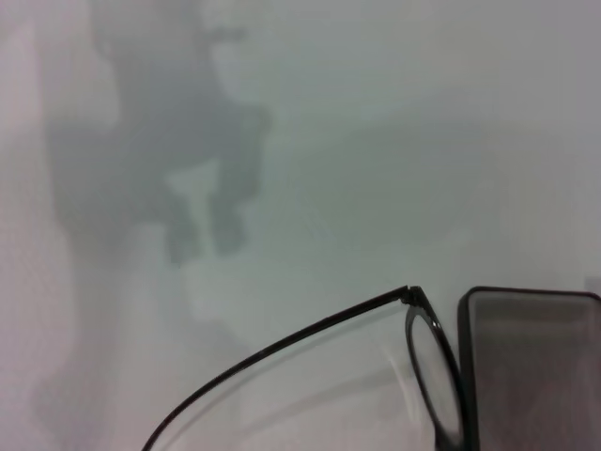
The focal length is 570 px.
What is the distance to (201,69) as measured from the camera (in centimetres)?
34.8

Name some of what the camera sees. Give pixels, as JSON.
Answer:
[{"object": "glasses", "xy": [433, 376]}, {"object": "case", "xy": [531, 366]}]

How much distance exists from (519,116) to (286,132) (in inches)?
5.72

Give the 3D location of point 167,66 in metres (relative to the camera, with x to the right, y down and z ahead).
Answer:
(-0.084, -0.097, 0.347)

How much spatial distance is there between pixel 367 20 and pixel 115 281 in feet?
0.746

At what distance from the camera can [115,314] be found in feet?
0.955

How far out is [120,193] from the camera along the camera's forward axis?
12.46 inches

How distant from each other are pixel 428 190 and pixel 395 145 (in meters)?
0.034

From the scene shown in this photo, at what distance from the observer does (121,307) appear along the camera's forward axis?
293mm

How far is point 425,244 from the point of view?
317 mm

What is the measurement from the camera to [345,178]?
32.9cm

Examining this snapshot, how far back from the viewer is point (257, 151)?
331 millimetres

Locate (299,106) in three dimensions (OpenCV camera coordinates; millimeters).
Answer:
(-5, -73, 344)

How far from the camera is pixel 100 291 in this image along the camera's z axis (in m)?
0.295

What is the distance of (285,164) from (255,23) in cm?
10.2
